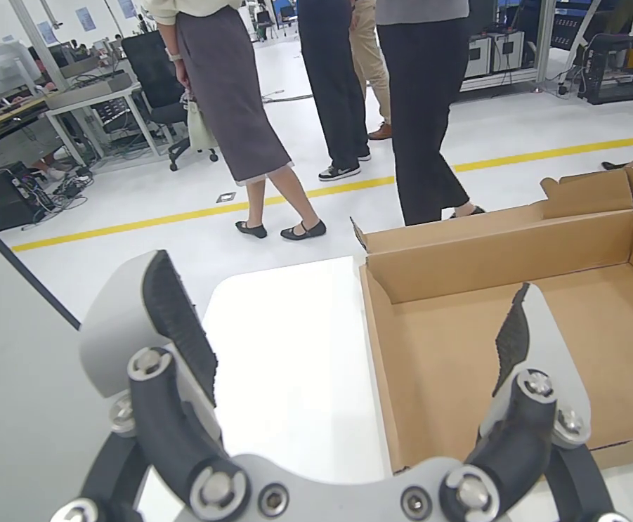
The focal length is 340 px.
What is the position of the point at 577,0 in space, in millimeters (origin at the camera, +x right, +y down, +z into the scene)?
(2115, -2136, 2438)

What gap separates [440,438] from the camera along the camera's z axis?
10.51 inches

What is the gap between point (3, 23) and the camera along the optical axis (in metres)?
3.862

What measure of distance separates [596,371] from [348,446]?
23.5 centimetres

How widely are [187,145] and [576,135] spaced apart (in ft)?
10.283

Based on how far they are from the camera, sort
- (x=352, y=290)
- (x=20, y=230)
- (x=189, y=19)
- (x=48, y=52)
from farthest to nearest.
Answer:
(x=48, y=52), (x=20, y=230), (x=189, y=19), (x=352, y=290)

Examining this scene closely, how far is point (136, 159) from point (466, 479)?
3.972 metres

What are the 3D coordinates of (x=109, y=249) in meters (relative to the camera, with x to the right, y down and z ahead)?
(-1.311, -0.075, 2.189)

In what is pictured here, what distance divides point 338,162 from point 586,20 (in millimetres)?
2192

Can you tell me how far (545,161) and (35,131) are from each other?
435.2 centimetres

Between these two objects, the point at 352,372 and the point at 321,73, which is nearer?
the point at 352,372

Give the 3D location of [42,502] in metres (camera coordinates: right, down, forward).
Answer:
(-0.376, 0.329, 0.443)

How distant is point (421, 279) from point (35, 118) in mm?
4202

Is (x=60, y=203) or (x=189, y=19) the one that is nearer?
(x=189, y=19)

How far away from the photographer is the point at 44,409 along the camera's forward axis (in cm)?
48.0

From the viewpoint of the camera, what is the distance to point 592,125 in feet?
6.863

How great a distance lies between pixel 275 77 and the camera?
5057 mm

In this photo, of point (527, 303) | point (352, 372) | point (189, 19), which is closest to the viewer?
point (527, 303)

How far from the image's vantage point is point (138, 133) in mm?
3878

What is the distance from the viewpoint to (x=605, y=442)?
229mm

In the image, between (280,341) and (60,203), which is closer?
(280,341)

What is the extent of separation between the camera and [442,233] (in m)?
0.573

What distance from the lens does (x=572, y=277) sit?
1.179 ft
